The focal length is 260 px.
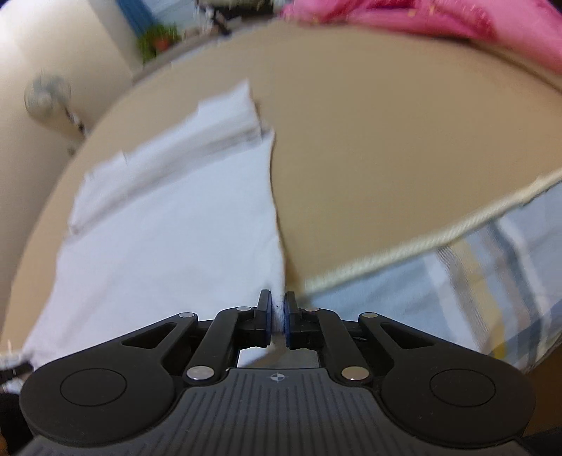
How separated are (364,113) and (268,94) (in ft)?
0.762

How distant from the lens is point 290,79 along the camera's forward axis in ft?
1.692

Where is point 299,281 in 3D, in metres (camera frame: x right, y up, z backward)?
(0.017, -0.043, -0.236)

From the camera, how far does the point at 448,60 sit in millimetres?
407

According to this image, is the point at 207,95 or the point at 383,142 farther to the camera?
the point at 207,95

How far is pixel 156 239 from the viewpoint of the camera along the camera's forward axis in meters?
0.332

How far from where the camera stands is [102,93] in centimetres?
162.0

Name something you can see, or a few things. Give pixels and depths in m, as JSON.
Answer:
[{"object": "tan mat", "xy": [386, 158], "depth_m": 0.289}, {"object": "pale blue checked sheet", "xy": [456, 280], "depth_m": 0.189}]

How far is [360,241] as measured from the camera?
240 millimetres

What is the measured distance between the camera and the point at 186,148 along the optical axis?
418mm

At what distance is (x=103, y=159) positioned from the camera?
0.670 m

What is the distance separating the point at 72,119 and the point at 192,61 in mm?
1374

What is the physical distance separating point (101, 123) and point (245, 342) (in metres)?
1.559

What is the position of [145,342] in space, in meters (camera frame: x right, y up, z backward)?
(-0.045, -0.036, -0.074)

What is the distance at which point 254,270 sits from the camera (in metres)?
0.242

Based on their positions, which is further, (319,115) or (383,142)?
(319,115)

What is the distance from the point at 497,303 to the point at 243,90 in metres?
0.530

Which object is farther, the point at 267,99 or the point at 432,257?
the point at 267,99
